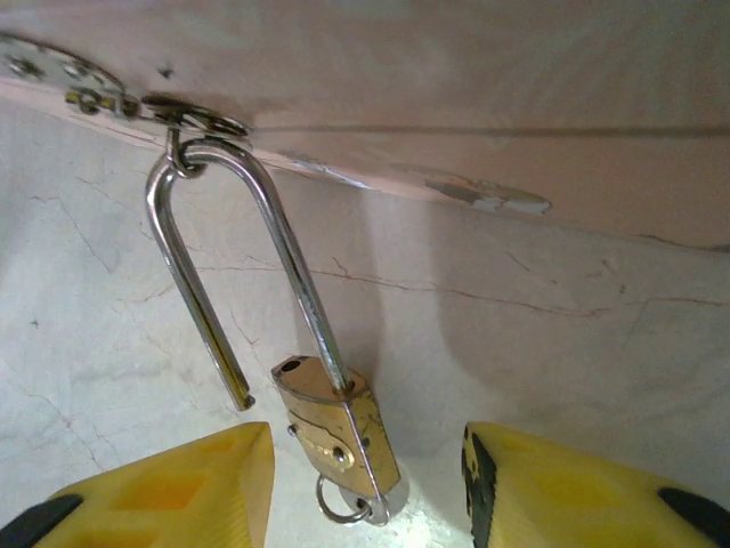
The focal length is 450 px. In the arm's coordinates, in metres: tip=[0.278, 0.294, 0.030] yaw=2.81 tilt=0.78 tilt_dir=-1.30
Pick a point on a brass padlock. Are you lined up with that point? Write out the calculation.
Brass padlock: pixel (337, 440)
Spot straight below the gripper: (366, 444)
Error right in the picture ≈ -0.005 m
Error up in the picture ≈ 0.002 m
Picture right, in the arm's axes = (cos(yaw), sin(yaw)) = (cos(2.81), sin(2.81)) = (-0.946, 0.326)
Picture up, in the arm's axes = (-sin(yaw), cos(yaw)) = (-0.326, -0.946)
Move = error right * picture right + error up * picture up = -0.005 * (-0.946, 0.326) + 0.002 * (-0.326, -0.946) = (0.004, -0.004) m
Goal = tip + move = (0.278, 0.294) + (0.004, -0.004) = (0.282, 0.290) m
Length of the move = sqrt(0.004^2 + (-0.004)^2) = 0.006 m
Lined up (within 0.02 m)? 0.006 < 0.02, so yes
